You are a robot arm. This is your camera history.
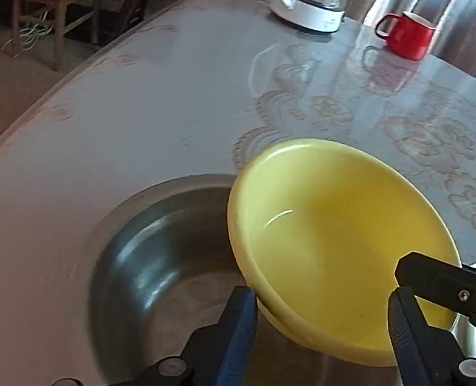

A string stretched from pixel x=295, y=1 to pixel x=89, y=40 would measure 72.0 in.
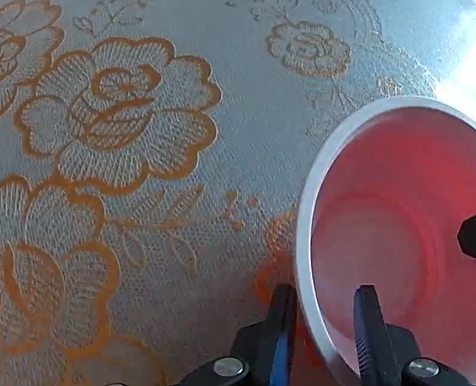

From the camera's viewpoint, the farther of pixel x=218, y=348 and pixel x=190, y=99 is pixel x=190, y=99.
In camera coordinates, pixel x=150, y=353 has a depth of 5.5 in.
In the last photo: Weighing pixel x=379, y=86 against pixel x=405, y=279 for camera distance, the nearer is pixel x=405, y=279.
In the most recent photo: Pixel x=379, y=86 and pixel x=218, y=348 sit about 7.2 in from each other.
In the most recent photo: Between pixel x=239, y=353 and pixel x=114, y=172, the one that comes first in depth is pixel x=239, y=353.
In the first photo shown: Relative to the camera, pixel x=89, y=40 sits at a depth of 78.6 in.
